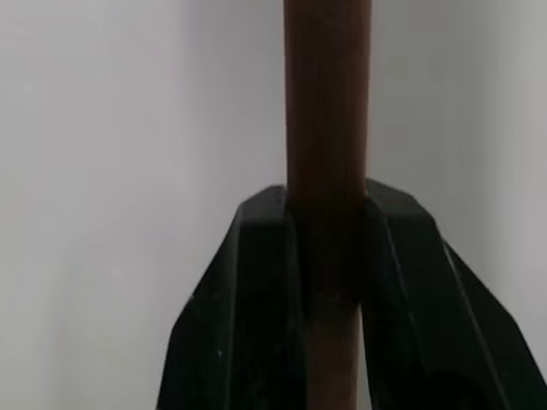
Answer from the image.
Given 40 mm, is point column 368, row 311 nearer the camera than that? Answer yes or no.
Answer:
no
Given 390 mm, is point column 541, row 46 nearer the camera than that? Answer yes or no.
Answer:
yes
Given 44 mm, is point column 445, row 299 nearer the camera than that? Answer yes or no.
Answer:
no
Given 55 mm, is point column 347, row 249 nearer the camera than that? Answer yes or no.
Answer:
no
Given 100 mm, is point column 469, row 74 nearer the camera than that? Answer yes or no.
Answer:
no
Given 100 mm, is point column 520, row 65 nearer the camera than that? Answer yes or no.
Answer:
no
